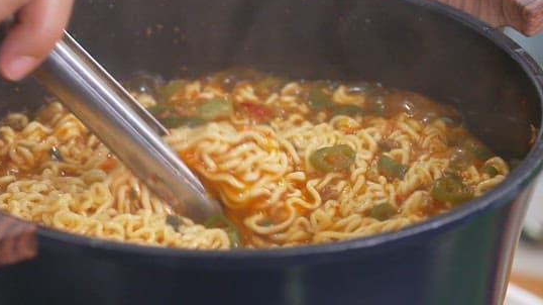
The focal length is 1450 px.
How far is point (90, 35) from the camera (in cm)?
55.7
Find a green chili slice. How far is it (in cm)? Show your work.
Position in the image: (333, 158)
Opposite edges: (310, 162), (354, 155)
Size in the image = √((354 - 310)² + (162 - 155)²) = 45 px
True size ≈ 1.6 cm
Depth = focal length × true size / size in the image = 1450 × 1.6 / 45 = 51.6 cm
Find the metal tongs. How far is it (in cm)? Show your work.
Position in the image: (121, 125)
Opposite edges: (6, 22), (210, 216)
Size in the image = √((210 - 6)² + (216 - 22)²) = 282 px
True size ≈ 8.8 cm
Depth = focal length × true size / size in the image = 1450 × 8.8 / 282 = 45.2 cm
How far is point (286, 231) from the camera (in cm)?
48.4
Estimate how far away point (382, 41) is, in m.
0.55
